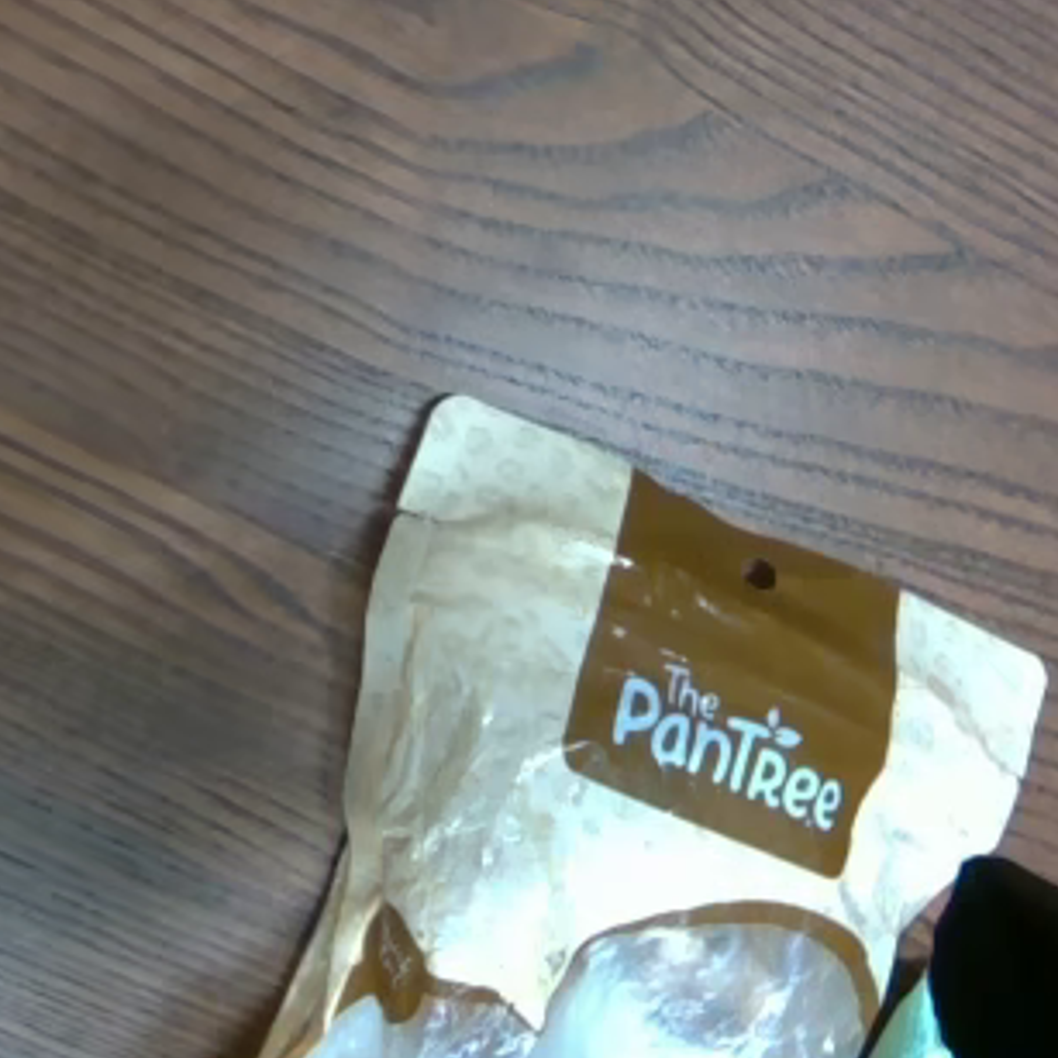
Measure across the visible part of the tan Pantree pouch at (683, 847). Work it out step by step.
Physical size: about 12.5 cm
Endpoints: (349, 761), (919, 909)
Size in pixels = sqrt((919 - 349)^2 + (909 - 761)^2) = 589 px
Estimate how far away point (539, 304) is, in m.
0.236
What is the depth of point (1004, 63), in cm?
24.1
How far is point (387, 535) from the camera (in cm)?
23.7
